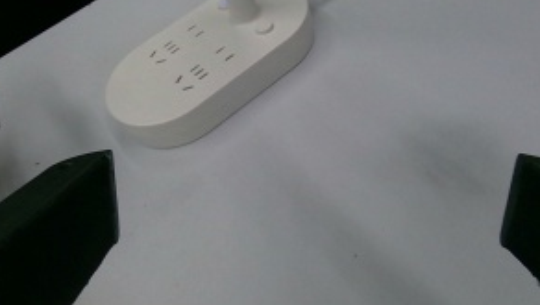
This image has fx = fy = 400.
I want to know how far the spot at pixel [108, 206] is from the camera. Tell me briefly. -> Close to 8.8 centimeters.
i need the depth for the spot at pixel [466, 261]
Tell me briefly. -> Looks like 21.1 centimeters.
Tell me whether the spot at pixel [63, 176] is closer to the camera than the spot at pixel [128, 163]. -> Yes.
